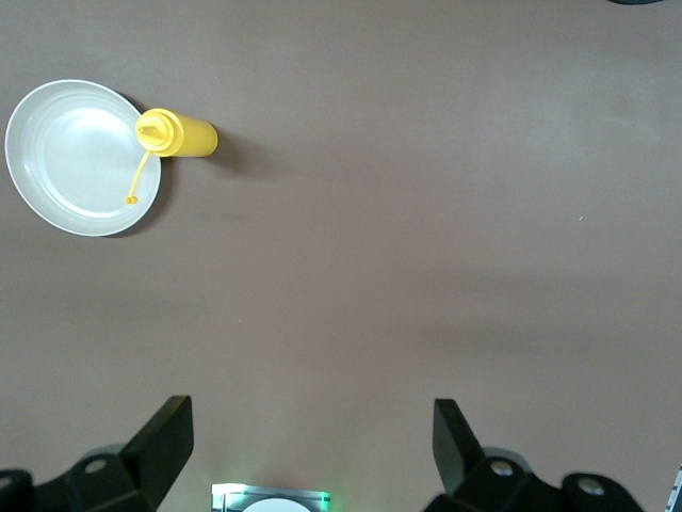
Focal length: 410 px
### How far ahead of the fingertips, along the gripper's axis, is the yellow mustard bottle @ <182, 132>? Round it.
28 centimeters

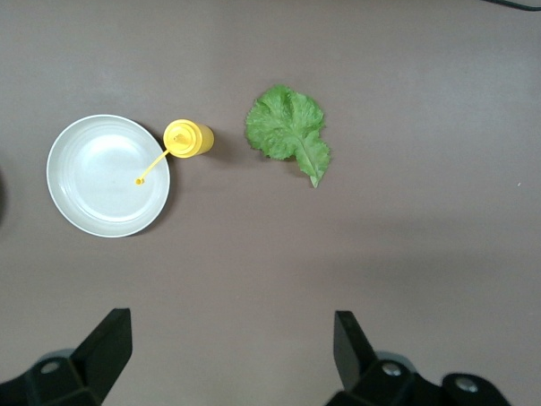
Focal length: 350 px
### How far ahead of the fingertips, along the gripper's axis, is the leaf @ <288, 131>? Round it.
41 centimeters

